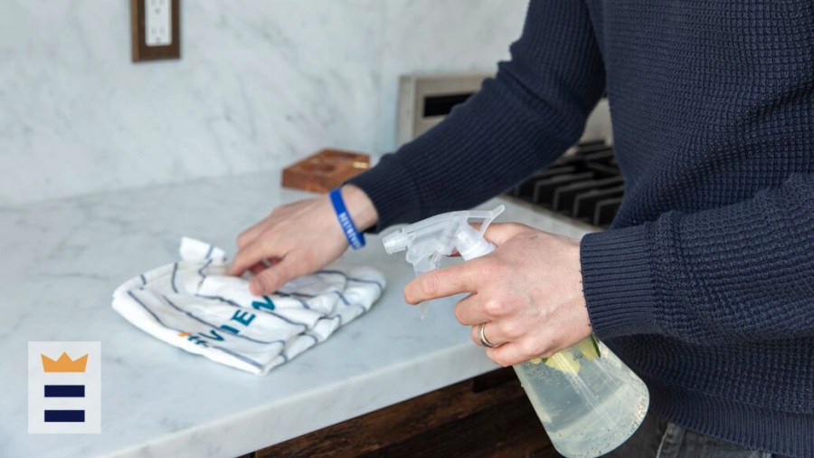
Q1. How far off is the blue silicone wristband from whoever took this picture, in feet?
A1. 4.3

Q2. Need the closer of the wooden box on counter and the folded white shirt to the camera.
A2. folded white shirt

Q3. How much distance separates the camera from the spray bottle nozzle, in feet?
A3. 3.6

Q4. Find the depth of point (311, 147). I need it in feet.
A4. 5.9

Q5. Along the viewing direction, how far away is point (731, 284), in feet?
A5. 3.4

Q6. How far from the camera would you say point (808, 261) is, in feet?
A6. 3.3

